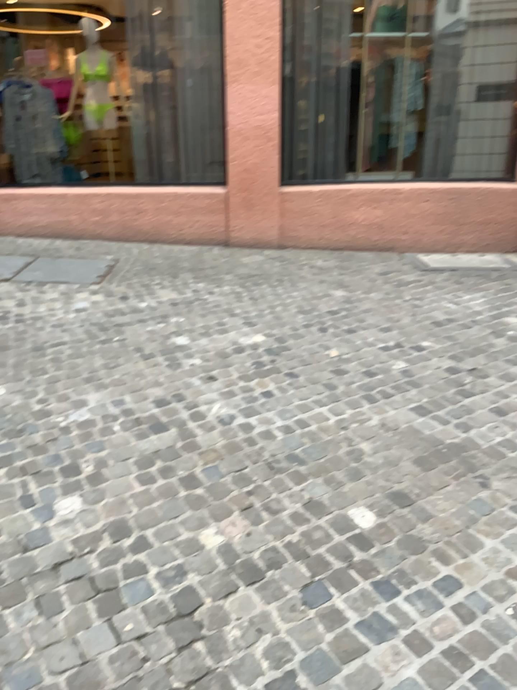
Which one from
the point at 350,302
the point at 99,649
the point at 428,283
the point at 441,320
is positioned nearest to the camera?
the point at 99,649

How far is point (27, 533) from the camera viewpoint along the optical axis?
2041 mm

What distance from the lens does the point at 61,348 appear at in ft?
11.0

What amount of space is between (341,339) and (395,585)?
6.10 feet

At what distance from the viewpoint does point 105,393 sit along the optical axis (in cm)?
292

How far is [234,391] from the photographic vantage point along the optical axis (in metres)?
2.98

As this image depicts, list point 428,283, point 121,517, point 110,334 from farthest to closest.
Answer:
point 428,283
point 110,334
point 121,517

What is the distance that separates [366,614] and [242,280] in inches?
122

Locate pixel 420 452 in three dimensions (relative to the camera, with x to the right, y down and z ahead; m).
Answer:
(0.71, 0.51, 2.53)

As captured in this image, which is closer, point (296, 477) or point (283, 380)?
point (296, 477)

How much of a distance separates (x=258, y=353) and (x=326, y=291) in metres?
1.19

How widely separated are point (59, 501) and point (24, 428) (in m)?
0.56

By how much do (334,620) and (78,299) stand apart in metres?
3.01

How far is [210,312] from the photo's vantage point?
3.91 metres

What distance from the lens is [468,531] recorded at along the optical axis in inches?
83.2

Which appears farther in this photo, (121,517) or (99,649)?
(121,517)

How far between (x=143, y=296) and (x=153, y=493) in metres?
2.17

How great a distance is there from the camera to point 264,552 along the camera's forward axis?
199 cm

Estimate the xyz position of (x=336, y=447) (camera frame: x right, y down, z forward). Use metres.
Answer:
(0.35, 0.49, 2.56)

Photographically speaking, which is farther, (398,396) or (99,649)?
(398,396)

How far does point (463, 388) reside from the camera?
3045 mm

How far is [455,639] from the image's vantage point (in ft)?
5.60

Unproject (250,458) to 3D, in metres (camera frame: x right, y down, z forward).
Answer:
(-0.03, 0.52, 2.48)
